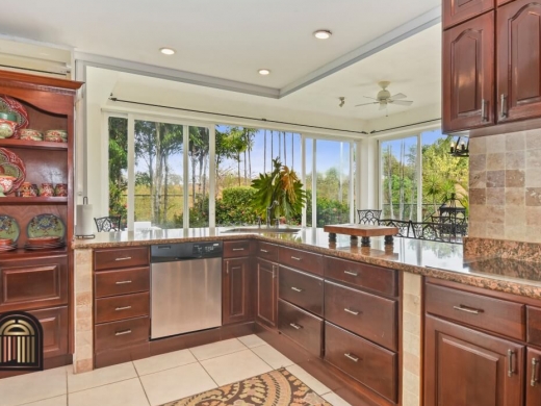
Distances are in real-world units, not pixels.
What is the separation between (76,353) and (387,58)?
3837 mm

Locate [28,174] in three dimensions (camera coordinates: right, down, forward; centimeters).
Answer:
(-201, -24, 304)

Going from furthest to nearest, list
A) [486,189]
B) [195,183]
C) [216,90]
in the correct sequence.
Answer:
[195,183]
[216,90]
[486,189]

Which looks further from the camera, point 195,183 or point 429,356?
point 195,183

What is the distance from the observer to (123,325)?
2.81m

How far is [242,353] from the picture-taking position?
9.77ft

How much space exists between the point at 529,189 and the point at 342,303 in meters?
1.21

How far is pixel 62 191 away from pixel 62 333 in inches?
43.2

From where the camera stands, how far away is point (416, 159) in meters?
6.65

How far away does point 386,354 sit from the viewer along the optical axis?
6.28ft

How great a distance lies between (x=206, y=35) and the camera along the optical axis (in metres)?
3.25

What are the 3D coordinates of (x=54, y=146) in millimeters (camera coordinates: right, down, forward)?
(-1687, -444, 2854)

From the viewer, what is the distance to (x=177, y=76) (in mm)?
4229

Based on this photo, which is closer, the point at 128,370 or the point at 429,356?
the point at 429,356

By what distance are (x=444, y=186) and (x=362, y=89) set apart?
264 cm

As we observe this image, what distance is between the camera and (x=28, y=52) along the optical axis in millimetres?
3348

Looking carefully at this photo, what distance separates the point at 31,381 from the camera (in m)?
2.56

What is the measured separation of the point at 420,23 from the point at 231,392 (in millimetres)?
3133

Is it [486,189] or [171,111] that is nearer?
[486,189]

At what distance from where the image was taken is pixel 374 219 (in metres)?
7.18

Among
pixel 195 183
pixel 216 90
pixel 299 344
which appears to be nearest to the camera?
pixel 299 344

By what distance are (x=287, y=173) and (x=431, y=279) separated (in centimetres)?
215

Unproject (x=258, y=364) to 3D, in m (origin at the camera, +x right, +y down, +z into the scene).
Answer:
(-0.09, 1.23, 2.77)
